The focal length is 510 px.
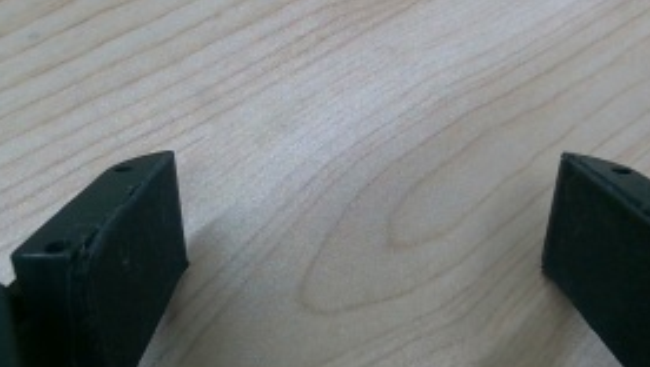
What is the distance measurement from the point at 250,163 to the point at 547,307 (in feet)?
0.22

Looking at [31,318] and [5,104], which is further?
[5,104]

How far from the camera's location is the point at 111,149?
11.5 centimetres

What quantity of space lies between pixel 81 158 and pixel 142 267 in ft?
0.15

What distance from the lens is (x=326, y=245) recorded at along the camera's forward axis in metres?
0.10

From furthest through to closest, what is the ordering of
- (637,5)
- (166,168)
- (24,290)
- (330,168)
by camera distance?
(637,5) > (330,168) > (166,168) > (24,290)

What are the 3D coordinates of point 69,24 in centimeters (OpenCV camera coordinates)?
(-6.4, -4.0, 13.0)

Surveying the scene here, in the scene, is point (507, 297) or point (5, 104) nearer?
point (507, 297)

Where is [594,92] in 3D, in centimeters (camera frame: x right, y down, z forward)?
(6.5, -2.2, 12.2)

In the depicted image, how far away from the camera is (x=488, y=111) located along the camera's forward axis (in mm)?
119

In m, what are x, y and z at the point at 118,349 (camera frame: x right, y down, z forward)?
(-0.029, 0.024, 0.072)

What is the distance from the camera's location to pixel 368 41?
12.8cm

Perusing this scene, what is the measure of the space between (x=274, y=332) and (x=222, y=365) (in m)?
0.01

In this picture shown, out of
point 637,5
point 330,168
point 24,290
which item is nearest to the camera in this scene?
point 24,290

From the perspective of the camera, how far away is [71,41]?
0.13 meters

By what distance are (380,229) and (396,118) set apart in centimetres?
2.8

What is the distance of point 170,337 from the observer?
0.10m

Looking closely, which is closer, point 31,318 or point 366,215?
point 31,318

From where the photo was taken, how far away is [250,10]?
13.3 cm

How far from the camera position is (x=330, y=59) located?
0.13 metres

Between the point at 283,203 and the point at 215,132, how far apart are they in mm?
24

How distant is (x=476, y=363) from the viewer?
9.3 centimetres

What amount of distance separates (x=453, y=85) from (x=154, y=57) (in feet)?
0.24
